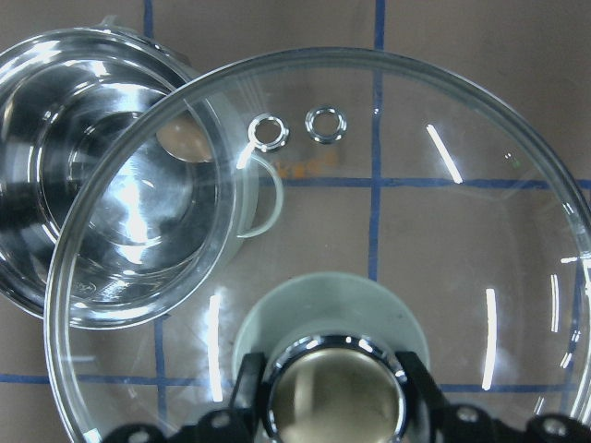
The camera is separated from point column 347, row 282 by 0.158 m.
The direct distance between point column 422, row 402 and point column 22, row 153 works out to 0.423 m.
The distance between the lens and point column 319, row 19 is 0.445 m.
Relative to the camera, point column 534, row 382 sits at a depth of 0.492 m.
From the look of it, point column 22, row 153 is 0.400 m from the camera.
distance from point column 319, row 19 to point column 134, row 118 is roughly 0.215 m
